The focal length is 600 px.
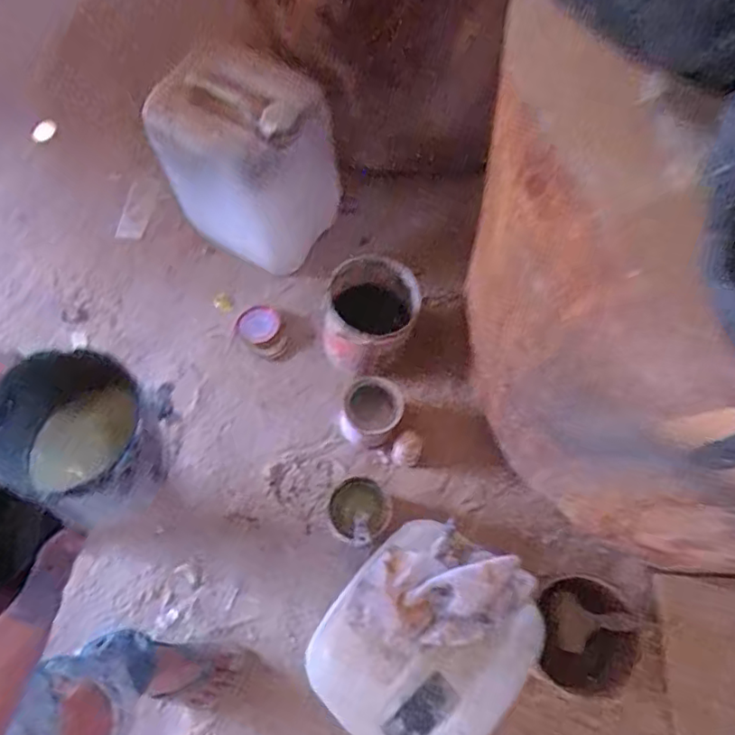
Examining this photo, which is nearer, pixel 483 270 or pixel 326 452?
pixel 483 270

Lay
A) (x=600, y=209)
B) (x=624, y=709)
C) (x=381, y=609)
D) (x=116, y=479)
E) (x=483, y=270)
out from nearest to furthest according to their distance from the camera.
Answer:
(x=116, y=479)
(x=600, y=209)
(x=381, y=609)
(x=483, y=270)
(x=624, y=709)

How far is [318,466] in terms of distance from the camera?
1.190 metres

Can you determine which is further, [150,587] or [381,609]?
[150,587]

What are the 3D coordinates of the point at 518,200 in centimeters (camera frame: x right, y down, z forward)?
(17.5, -19.3, 69.4)

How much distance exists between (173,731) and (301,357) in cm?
69.5

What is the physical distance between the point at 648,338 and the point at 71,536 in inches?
20.05

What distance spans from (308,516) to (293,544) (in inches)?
2.31

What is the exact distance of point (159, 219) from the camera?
1368 mm

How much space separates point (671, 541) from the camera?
0.891m

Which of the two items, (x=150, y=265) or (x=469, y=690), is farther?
(x=150, y=265)

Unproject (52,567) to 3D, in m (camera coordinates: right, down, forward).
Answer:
(-0.194, 0.124, 0.370)

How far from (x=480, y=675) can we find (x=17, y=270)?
1227mm

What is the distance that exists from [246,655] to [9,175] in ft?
3.852

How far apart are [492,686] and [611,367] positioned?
40.0cm

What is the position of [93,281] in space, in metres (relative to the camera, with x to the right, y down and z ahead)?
(-0.587, -0.185, 1.285)

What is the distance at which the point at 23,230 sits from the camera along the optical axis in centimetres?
133.9

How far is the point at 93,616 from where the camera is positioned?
1052 millimetres

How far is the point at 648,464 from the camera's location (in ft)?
2.393

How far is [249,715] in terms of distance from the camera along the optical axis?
3.363ft

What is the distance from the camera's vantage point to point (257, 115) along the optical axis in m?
1.022

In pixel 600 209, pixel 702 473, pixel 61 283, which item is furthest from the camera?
pixel 61 283

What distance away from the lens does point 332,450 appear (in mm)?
1195
